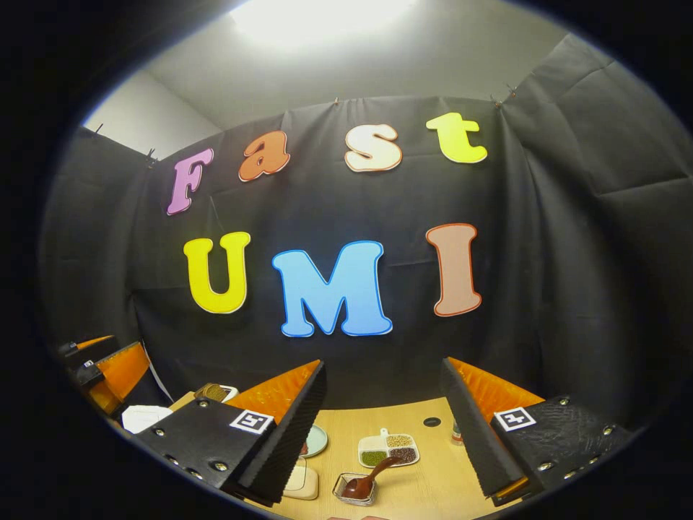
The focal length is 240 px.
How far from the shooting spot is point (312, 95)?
0.882m

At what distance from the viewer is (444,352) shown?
0.608m

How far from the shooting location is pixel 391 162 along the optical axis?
68.3 centimetres

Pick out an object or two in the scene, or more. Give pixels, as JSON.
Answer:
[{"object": "small clear holder", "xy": [354, 489]}, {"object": "small bottle", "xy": [457, 432]}, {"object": "wooden table", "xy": [424, 477]}]

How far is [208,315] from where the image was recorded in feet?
2.344

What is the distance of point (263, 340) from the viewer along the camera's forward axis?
68.8 centimetres

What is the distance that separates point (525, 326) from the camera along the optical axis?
1.702 ft

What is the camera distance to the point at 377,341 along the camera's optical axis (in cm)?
63.4

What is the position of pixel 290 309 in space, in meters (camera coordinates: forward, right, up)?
(0.678, -0.173, -0.168)

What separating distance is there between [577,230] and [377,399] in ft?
2.762

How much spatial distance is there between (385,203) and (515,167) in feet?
1.601

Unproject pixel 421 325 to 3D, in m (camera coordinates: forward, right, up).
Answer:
(0.618, 0.211, -0.215)

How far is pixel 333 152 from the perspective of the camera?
2.389ft

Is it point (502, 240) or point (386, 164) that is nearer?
point (502, 240)

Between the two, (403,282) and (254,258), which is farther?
(254,258)

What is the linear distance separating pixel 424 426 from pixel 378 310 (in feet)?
1.427

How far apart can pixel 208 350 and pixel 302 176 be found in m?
0.788
